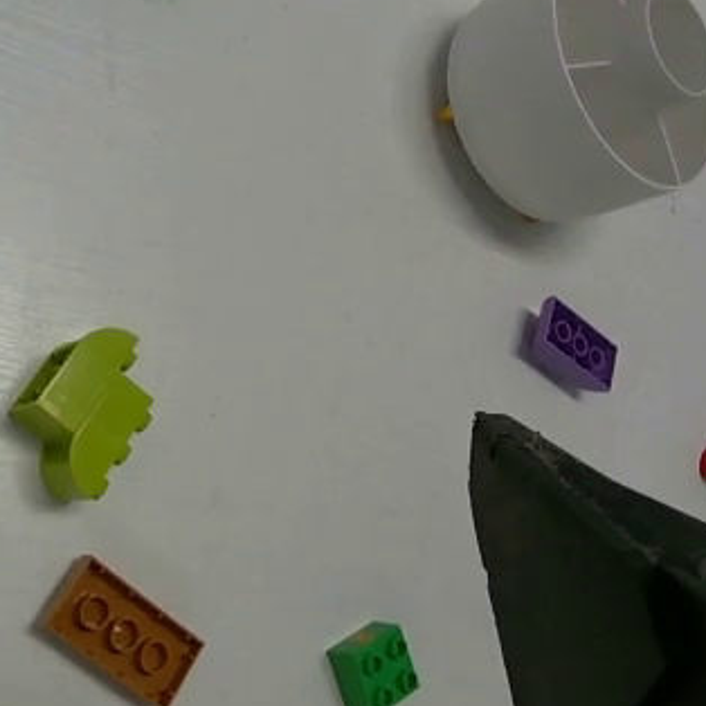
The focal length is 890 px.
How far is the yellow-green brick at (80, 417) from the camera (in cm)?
34.6
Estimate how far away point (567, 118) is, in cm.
44.8
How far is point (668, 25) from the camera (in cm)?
48.3
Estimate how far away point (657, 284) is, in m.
0.62
